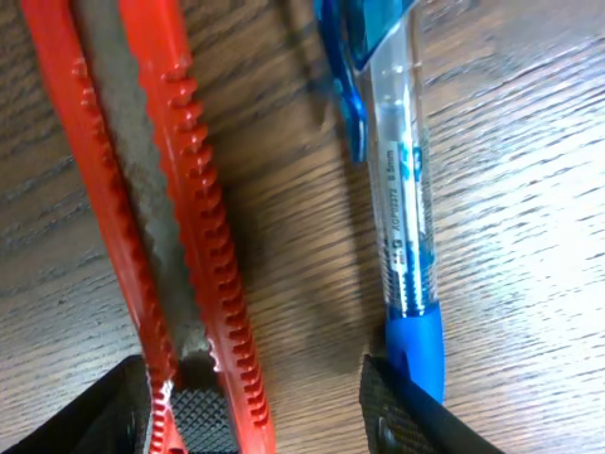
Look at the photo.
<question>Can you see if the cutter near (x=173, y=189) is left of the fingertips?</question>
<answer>yes</answer>
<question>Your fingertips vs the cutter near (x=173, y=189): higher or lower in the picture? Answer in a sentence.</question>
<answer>The fingertips are lower in the picture.</answer>
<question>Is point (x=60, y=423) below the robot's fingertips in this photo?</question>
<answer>Yes.</answer>
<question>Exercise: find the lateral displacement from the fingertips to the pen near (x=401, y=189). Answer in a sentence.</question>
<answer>The lateral shift required before the jaws line up with the pen near (x=401, y=189) is 2.7 centimetres to the right.</answer>
